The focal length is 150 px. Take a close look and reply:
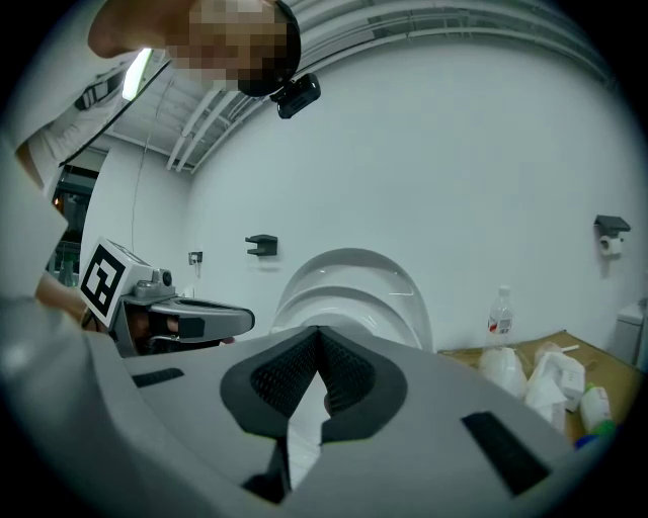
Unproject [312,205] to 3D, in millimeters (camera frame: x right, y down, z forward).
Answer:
(-42, -228, 699)

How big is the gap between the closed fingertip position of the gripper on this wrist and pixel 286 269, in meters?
0.656

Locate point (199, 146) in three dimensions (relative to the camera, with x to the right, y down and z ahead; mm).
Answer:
(-1781, -1593, 1610)

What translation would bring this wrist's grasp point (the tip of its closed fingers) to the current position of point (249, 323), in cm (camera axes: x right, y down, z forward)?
(-6.9, 2.0, 3.9)

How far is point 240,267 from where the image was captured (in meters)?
0.939

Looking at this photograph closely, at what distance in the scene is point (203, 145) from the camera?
162.1 cm

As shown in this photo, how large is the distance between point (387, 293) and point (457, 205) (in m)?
0.418

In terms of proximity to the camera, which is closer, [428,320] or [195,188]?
[428,320]

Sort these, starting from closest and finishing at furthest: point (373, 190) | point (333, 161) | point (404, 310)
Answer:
point (404, 310)
point (373, 190)
point (333, 161)

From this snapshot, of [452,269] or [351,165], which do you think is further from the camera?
[351,165]

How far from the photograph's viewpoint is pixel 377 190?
1.818 ft

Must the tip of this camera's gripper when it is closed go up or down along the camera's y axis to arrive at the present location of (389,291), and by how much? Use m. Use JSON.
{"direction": "down", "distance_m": 0.026}

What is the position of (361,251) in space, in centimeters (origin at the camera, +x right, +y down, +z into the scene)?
(8.8, -0.7, 32.7)

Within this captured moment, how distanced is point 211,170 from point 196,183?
21.51 inches

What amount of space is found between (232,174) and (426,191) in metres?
1.458

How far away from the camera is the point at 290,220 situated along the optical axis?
759 millimetres

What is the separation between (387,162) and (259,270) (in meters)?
0.831

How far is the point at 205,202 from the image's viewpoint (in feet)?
4.788

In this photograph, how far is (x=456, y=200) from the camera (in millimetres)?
407

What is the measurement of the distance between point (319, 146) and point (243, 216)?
2.193 ft

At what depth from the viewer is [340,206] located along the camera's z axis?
626mm

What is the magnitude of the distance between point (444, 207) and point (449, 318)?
36.6 centimetres

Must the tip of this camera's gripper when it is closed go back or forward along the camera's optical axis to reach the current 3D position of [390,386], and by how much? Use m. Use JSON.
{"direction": "back", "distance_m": 0.062}

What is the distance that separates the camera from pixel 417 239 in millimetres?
468

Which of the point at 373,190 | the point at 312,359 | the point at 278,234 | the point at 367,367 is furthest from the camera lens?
the point at 278,234

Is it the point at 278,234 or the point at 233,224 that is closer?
the point at 278,234

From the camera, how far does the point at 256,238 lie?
2.422 feet
